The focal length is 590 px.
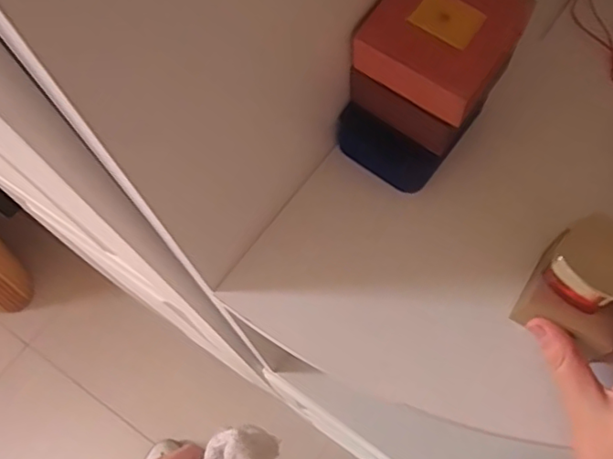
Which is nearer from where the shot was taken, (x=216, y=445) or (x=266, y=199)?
(x=266, y=199)

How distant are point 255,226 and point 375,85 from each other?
128 millimetres

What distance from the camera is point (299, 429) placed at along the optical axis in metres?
1.472

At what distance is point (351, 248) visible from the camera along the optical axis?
430 mm

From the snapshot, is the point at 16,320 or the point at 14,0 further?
the point at 16,320

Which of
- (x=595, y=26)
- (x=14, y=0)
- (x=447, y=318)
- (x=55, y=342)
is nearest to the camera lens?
(x=14, y=0)

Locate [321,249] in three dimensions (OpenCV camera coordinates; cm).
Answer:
(1.1, 1.5, 42.7)

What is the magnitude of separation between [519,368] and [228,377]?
125.9 cm

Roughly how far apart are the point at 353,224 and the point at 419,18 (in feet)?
0.489

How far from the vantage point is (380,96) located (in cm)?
37.4

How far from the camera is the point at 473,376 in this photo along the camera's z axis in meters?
0.391

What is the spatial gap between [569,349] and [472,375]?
0.072 metres

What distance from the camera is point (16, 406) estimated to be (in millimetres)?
1565

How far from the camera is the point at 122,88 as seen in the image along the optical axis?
1.267ft

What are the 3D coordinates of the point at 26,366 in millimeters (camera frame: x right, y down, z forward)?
(-714, 355, 1572)

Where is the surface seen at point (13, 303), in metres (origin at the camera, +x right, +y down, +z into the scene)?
(-0.736, 0.191, 1.563)

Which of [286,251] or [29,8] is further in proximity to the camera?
[286,251]

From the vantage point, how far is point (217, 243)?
413 millimetres

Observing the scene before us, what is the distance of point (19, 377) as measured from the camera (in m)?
1.570

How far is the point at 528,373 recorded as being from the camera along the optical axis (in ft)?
1.234

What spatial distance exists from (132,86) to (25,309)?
4.458 ft

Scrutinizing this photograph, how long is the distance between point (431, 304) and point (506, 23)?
0.189 meters

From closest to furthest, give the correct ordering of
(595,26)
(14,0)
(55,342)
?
1. (14,0)
2. (595,26)
3. (55,342)
